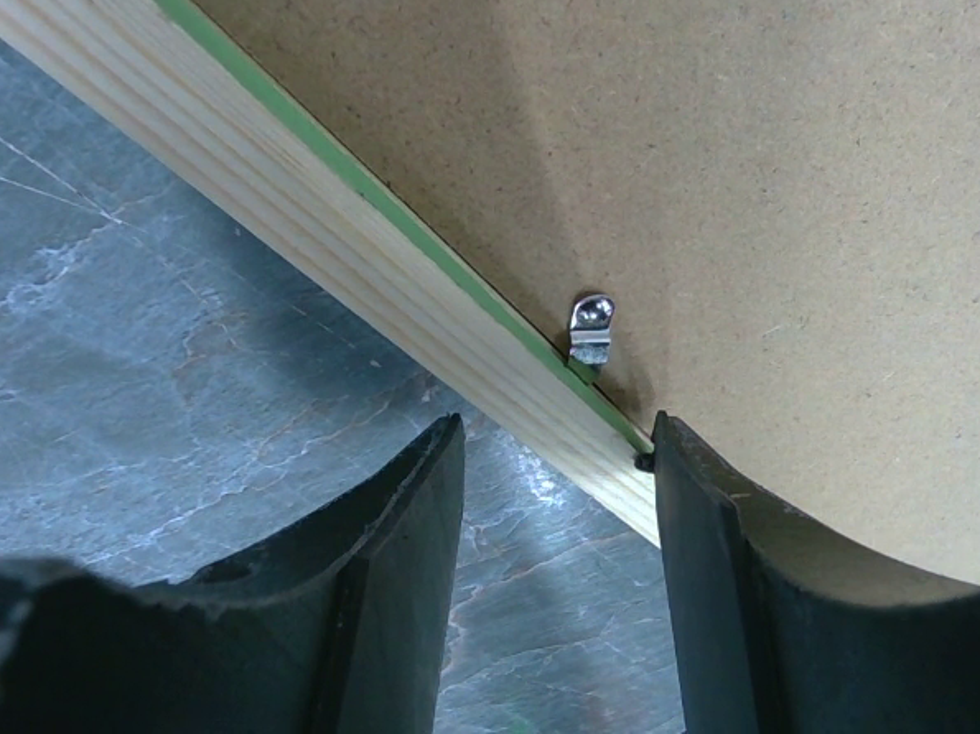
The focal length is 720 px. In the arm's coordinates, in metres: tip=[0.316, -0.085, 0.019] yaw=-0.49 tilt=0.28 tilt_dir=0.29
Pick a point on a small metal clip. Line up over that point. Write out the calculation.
Small metal clip: pixel (593, 313)
Going straight down, the gripper lands at: (558, 429)
Error right in the image ≈ 0.007 m
Error up in the image ≈ 0.027 m
Image right, in the arm's axes = (cos(yaw), sin(yaw)) = (cos(-0.49), sin(-0.49)) = (0.882, -0.471)
Image up, in the arm's axes = (-sin(yaw), cos(yaw)) = (0.471, 0.882)
Move = error right × image right + error up × image up = 0.007 × (0.882, -0.471) + 0.027 × (0.471, 0.882) = (0.019, 0.021) m
Target = tip + move = (0.316, -0.085) + (0.019, 0.021) = (0.335, -0.064) m
Length of the move = √(0.019² + 0.021²) = 0.028 m
Lined up before moving (within 0.02 m)? 0.028 ≥ 0.02, so no
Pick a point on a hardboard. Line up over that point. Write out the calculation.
Hardboard: pixel (878, 157)
Going straight down, the gripper lands at: (558, 429)
Error right in the image ≈ 0.059 m
Error up in the image ≈ 0.054 m
Image right, in the arm's axes = (cos(yaw), sin(yaw)) = (cos(-0.49), sin(-0.49)) = (0.882, -0.471)
Image up, in the arm's axes = (-sin(yaw), cos(yaw)) = (0.471, 0.882)
Move = error right × image right + error up × image up = 0.059 × (0.882, -0.471) + 0.054 × (0.471, 0.882) = (0.077, 0.020) m
Target = tip + move = (0.316, -0.085) + (0.077, 0.020) = (0.393, -0.065) m
Length of the move = √(0.077² + 0.020²) = 0.080 m
Lined up before moving (within 0.02 m)? 0.080 ≥ 0.02, so no
